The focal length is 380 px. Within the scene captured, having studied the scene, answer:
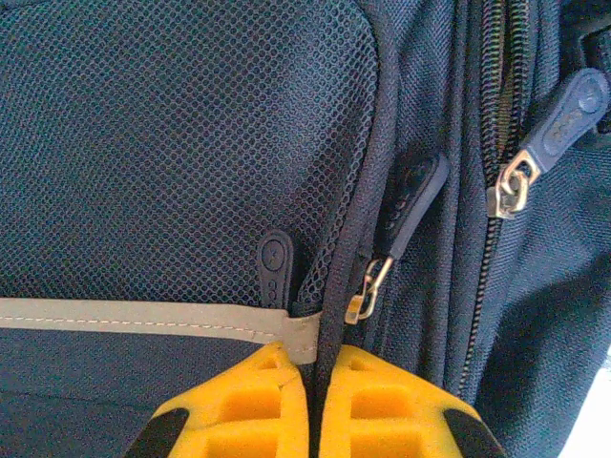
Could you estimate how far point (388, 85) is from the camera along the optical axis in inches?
3.21

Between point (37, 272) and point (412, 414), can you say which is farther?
point (37, 272)

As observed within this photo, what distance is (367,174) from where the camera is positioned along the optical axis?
8.0 cm

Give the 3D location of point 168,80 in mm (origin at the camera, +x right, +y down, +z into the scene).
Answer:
(-36, -40, 99)

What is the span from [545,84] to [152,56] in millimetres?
101

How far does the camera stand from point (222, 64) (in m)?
0.09

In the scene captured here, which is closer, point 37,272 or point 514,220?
point 514,220

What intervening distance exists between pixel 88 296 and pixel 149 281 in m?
0.02

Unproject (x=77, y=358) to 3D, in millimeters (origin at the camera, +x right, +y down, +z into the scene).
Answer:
(-70, 40, 117)

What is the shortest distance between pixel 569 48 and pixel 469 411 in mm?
90

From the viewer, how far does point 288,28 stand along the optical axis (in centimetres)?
9.0

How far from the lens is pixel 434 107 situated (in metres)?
0.09

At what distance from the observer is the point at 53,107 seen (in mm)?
107

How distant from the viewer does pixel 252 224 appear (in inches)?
3.88

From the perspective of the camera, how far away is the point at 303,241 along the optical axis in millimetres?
94

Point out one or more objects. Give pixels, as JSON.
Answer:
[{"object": "mesh pocket", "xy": [172, 143]}]

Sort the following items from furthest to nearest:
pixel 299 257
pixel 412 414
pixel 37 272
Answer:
1. pixel 37 272
2. pixel 299 257
3. pixel 412 414

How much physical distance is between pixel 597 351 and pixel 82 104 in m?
0.15
